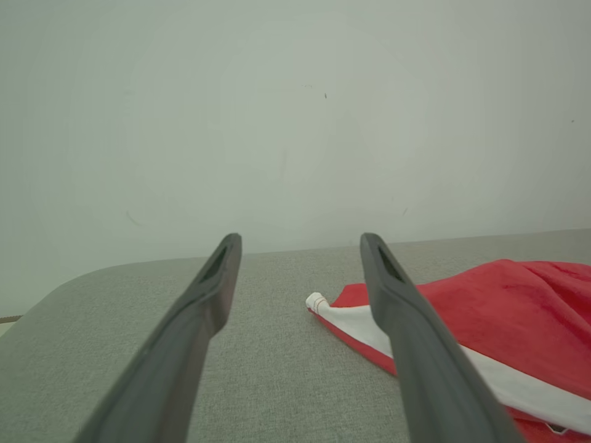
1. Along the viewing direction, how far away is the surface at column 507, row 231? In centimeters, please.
approx. 67.9 cm
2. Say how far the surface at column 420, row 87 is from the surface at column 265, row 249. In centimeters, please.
approx. 43.9 cm
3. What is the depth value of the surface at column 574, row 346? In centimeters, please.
approx. 21.9 cm
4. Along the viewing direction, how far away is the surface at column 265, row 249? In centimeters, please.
approx. 63.1 cm
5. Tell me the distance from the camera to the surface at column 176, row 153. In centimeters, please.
approx. 55.1 cm
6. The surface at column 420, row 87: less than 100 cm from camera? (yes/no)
yes
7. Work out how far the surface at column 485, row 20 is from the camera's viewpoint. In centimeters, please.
approx. 53.1 cm
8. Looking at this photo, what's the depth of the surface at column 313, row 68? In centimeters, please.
approx. 52.9 cm
